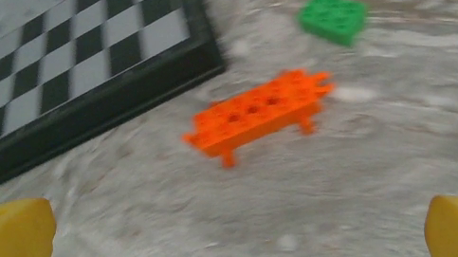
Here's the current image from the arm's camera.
You're trying to reach the green block. Move left or right? -> Right
Compute the depth of the green block in camera coordinates. (Unit: centimeters) -> 29.4 centimetres
